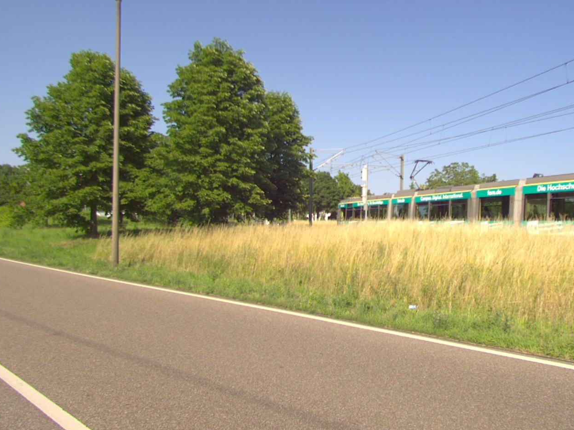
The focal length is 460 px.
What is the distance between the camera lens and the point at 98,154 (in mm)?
27879

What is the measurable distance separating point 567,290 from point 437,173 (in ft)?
246

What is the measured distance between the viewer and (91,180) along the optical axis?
28185 mm

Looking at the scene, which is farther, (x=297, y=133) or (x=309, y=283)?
(x=297, y=133)

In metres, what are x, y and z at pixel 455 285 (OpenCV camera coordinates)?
(3.01, 1.22, 7.93)

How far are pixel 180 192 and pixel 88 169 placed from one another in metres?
5.34

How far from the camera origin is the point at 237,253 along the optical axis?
42.8ft

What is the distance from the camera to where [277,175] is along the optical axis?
29886 millimetres

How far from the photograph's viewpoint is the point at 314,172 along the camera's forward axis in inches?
1513

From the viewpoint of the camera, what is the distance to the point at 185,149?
23.4m

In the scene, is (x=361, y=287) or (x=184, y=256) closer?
(x=361, y=287)

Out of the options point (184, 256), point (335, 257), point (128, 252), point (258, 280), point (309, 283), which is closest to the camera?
point (309, 283)

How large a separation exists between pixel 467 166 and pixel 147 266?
236 ft

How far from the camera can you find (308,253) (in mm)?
12323

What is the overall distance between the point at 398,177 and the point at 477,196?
16722 mm

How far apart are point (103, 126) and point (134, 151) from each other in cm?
204

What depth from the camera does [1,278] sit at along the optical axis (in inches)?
527

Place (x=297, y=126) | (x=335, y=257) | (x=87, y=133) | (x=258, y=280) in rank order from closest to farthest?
(x=258, y=280), (x=335, y=257), (x=87, y=133), (x=297, y=126)

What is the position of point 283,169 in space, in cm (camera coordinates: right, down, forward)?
(-18, -294, 3072)

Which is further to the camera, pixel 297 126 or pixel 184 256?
pixel 297 126

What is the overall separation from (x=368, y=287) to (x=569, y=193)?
14380 millimetres

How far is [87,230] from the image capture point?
90.8 feet

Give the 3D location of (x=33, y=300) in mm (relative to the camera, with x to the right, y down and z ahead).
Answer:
(-4836, 1602, 9314)
